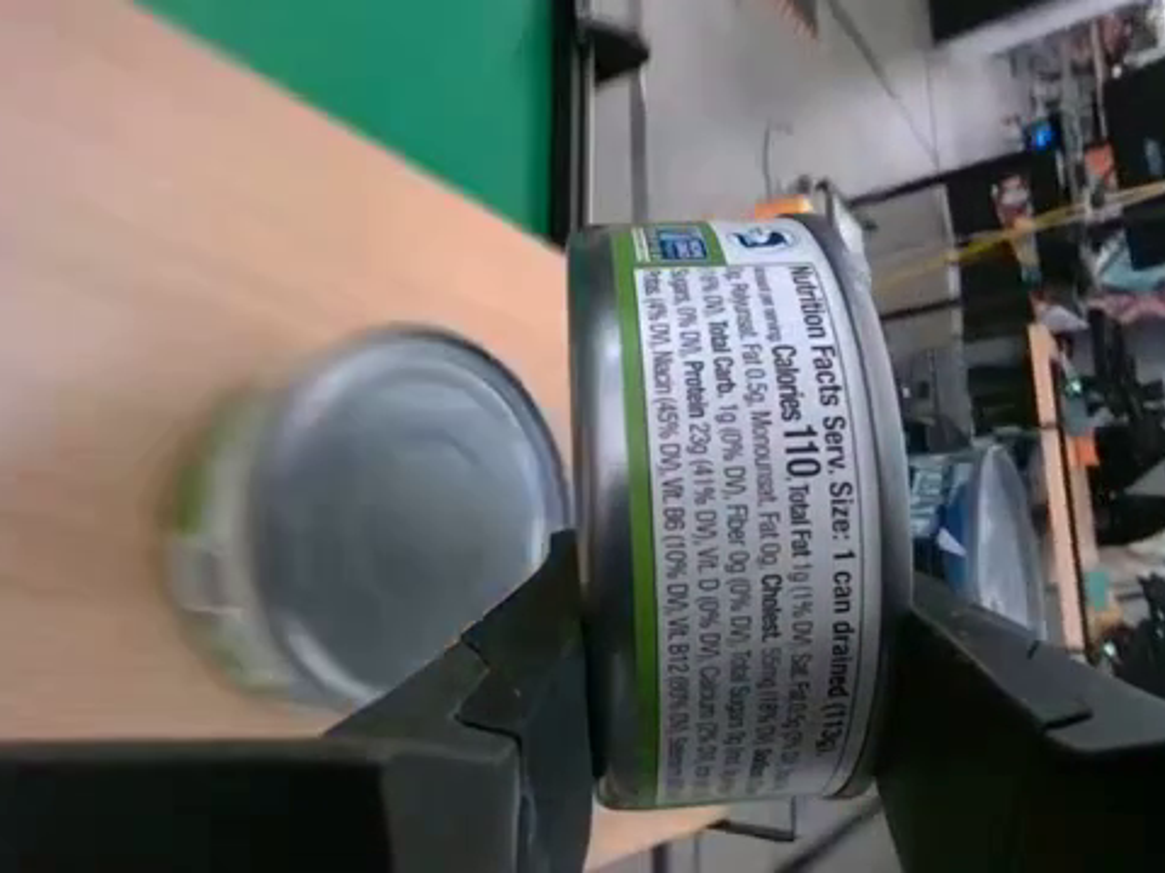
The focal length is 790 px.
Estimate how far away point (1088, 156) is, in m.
2.761
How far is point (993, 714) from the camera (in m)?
0.068
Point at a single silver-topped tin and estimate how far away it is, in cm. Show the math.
Position in the image: (360, 522)
Edge pixels: (202, 628), (520, 390)
Size in the image = √((520 - 202)² + (628 - 390)²) = 397 px
Actual size ≈ 8.0 cm
Distance from the camera = focal length × actual size / size in the image = 790 × 8.0 / 397 = 15.9 cm
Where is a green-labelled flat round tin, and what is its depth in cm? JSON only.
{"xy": [741, 510], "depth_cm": 8.3}
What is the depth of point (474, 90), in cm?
45.0
